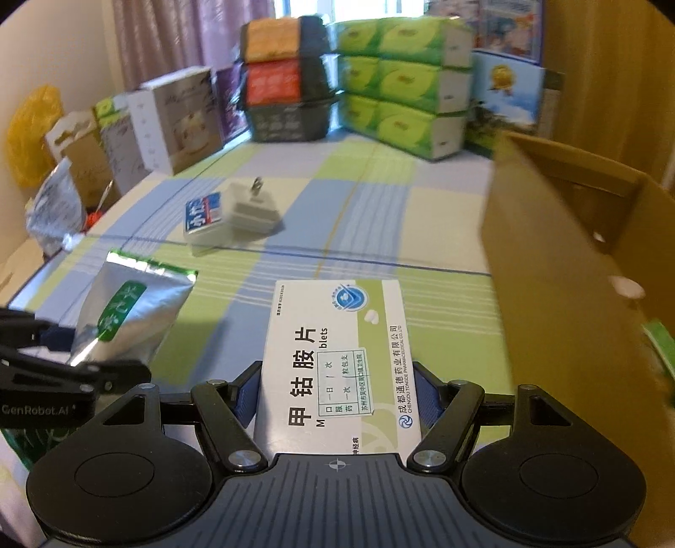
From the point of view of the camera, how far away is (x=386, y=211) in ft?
1.247

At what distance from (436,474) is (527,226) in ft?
0.652

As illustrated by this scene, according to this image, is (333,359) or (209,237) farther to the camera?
(209,237)

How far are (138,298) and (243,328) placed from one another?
102 mm

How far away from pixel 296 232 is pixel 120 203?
374 mm

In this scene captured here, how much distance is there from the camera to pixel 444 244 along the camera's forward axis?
0.331m

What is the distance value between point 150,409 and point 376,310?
107 millimetres

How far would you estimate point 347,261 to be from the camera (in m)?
0.319

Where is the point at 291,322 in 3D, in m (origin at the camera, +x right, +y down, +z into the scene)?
(-0.020, 0.015, 0.145)

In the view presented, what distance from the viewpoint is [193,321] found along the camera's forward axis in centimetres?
27.1

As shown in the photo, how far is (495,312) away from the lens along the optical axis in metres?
0.260

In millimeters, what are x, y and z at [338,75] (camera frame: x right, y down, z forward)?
(6, -446, 546)

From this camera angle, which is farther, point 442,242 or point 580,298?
point 442,242

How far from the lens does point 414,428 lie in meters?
0.110

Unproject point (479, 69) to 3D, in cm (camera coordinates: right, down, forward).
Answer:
(25.2, -38.5, 40.9)

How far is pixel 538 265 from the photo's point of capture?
0.176 m

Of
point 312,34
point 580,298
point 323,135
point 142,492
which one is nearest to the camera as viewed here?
point 142,492

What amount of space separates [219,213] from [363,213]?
171mm

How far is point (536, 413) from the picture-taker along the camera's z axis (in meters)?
0.072

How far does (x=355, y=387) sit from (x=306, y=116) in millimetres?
548

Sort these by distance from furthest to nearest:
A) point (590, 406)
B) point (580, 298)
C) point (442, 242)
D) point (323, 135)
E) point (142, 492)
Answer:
point (323, 135), point (442, 242), point (580, 298), point (590, 406), point (142, 492)

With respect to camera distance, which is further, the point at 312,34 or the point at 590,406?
the point at 312,34

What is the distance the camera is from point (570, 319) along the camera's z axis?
0.131 metres
